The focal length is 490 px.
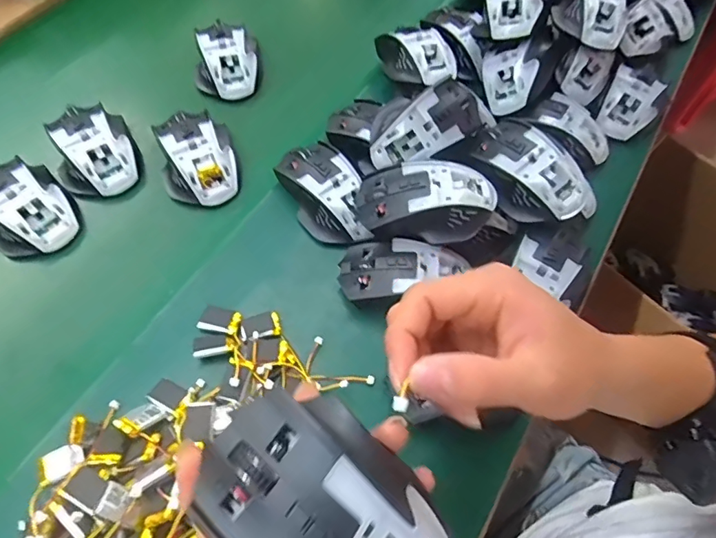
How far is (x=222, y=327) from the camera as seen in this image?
0.40 meters

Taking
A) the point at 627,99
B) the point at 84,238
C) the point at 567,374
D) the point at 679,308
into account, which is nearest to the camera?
the point at 567,374

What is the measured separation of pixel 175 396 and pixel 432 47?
0.41 m

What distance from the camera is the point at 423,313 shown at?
0.23 m

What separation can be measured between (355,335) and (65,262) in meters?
0.27

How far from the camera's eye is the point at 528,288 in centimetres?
23.9

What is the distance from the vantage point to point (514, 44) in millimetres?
515

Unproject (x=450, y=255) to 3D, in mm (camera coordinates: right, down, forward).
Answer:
(80, -12, 427)

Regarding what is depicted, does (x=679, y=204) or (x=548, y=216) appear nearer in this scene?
(x=548, y=216)

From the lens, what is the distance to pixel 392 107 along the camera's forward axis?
0.46m

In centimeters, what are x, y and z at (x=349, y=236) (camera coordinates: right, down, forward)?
(-0.8, -2.9, 44.5)

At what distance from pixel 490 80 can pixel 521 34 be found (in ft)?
0.17

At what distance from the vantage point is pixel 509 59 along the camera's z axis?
1.676ft

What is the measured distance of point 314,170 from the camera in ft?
1.46

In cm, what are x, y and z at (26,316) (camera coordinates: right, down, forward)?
(-27.8, 4.0, 41.3)

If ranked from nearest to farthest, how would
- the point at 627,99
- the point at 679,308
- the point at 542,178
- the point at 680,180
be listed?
1. the point at 542,178
2. the point at 627,99
3. the point at 680,180
4. the point at 679,308

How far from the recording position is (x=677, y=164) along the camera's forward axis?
104.8 cm

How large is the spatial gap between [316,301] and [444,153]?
0.18m

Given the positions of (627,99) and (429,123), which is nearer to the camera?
(429,123)

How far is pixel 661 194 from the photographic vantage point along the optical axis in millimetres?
1104

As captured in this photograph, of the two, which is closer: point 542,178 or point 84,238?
point 542,178

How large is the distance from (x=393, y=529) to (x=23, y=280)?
39.7 centimetres

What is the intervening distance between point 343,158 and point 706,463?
34.7 centimetres
